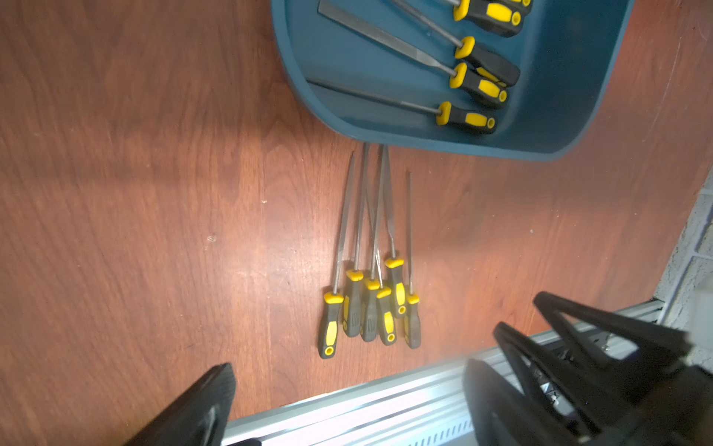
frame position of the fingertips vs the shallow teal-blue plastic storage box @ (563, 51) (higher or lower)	lower
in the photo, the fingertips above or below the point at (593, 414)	above
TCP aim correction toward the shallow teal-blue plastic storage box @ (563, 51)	right 18.1 centimetres; up 11.7 centimetres
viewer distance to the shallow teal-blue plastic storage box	21.3 centimetres
